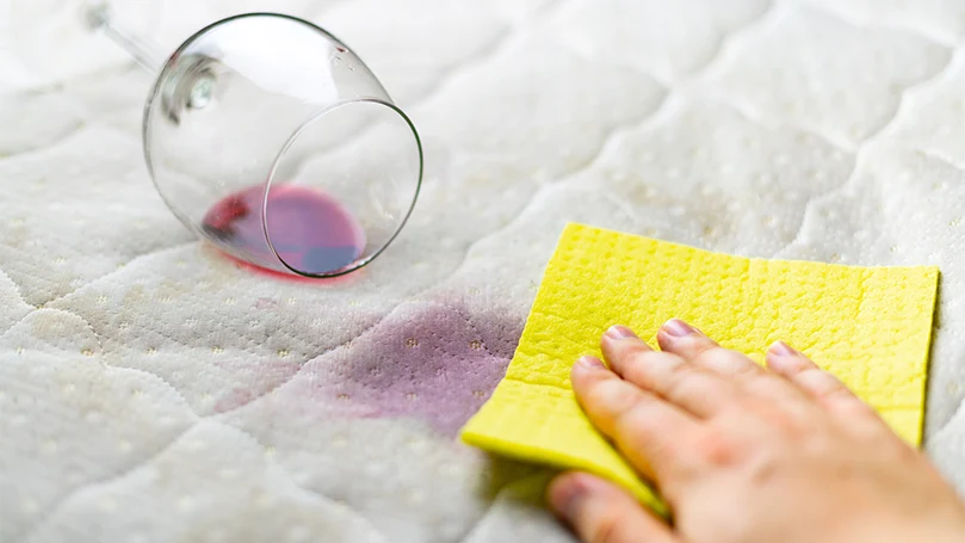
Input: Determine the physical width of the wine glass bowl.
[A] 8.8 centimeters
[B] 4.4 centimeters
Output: A
